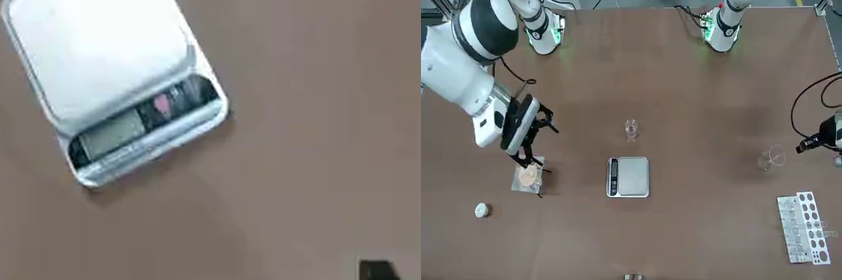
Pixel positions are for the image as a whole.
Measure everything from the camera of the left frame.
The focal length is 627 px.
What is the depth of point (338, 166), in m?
0.538
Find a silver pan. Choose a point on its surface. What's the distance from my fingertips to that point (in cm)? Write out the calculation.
Where the fingertips would meet: at (180, 265), depth: about 15.6 cm
Silver pan: at (112, 58), depth: about 55.4 cm
Ahead = object depth - fingertip depth = 55.4 - 15.6 = 39.8 cm
Right of the fingertips: about -8.3 cm
Down from the fingertips: about -4.5 cm
Distance = sqrt(ahead^2 + right^2 + down^2) = sqrt(39.8^2 + (-8.3)^2 + (-4.5)^2) = 40.9 cm
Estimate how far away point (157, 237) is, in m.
0.530
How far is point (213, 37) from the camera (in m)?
0.592
